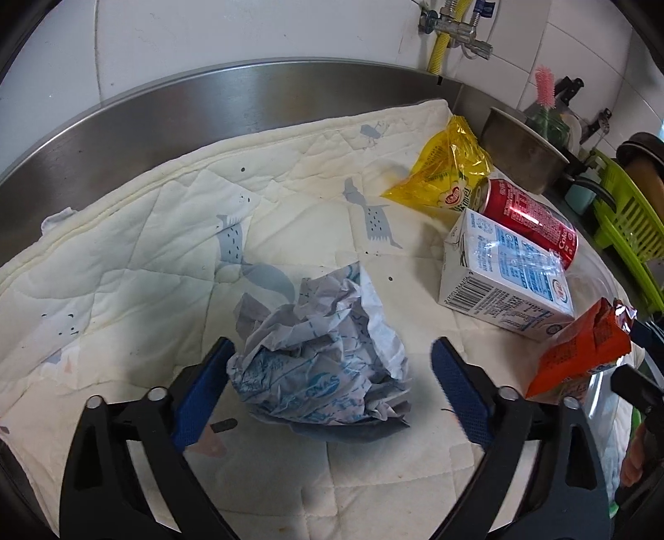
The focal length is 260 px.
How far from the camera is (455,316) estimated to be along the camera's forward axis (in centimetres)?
15.9

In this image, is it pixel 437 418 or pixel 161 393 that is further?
pixel 437 418

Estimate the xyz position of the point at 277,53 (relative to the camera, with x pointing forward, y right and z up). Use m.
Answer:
(0.136, -0.041, 0.160)

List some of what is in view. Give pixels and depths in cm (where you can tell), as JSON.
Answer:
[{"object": "white-blue milk carton", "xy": [502, 274], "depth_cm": 13.2}, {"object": "quilted mat", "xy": [144, 270], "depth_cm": 11.7}, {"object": "steel pot", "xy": [523, 145], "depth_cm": 29.7}, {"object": "green dish rack", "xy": [623, 220]}, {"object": "red cola can", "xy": [531, 220], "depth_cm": 15.8}, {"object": "yellow snack bag", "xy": [443, 174], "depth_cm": 18.4}]

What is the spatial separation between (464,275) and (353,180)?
14.4 centimetres

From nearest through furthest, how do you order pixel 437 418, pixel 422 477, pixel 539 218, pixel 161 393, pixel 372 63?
1. pixel 161 393
2. pixel 422 477
3. pixel 437 418
4. pixel 539 218
5. pixel 372 63

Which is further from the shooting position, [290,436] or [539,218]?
[539,218]

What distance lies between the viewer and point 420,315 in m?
0.155

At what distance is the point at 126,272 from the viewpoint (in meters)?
0.105

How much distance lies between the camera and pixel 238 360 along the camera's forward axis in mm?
83

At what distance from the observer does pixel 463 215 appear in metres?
0.161

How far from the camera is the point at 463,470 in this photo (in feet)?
0.310

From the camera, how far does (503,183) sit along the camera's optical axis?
170mm

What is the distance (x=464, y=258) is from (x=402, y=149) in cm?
21.7

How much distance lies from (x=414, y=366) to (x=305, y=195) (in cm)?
15.0

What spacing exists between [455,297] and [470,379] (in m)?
0.082

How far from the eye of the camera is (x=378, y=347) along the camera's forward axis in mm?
83

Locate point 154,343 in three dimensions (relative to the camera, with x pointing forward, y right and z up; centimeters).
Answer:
(11.2, -9.7, -4.0)
